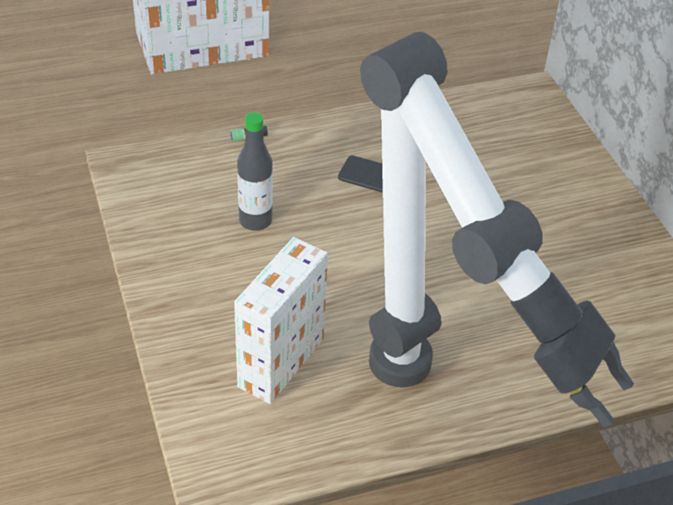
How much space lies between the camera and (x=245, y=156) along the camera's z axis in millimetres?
1863

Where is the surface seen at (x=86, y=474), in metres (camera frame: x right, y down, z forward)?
(-0.522, 0.463, 2.311)

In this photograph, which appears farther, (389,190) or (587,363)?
(389,190)

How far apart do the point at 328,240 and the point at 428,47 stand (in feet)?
2.055

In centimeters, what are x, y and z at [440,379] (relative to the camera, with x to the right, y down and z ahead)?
(16.4, 20.0, 175.2)

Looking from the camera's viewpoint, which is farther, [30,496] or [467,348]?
[30,496]

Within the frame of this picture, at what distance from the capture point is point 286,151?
2.124 m

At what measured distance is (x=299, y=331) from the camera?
1683mm

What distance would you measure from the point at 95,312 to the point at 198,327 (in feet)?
2.911

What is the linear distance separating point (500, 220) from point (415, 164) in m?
0.186

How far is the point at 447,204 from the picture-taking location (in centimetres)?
203.8

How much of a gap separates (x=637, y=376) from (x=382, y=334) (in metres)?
0.427

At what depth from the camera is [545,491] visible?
2329 mm

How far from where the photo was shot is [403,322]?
165.4cm

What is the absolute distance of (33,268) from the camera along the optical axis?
106.80 inches

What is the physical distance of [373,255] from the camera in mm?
1937
